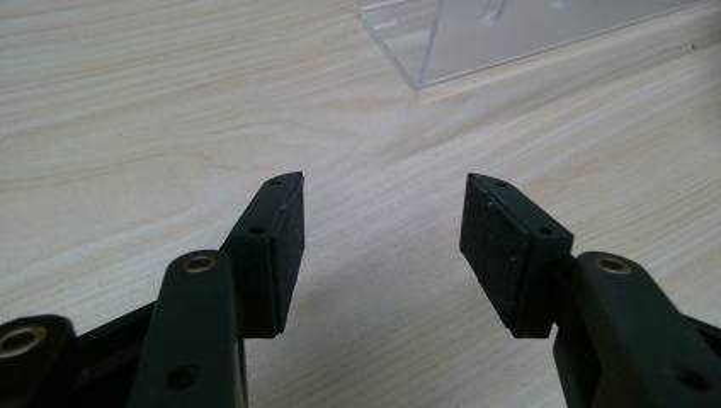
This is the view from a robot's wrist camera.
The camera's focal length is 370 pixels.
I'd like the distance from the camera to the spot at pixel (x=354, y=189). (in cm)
15.9cm
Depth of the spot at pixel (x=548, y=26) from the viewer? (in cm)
22.1cm
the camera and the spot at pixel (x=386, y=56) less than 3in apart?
No
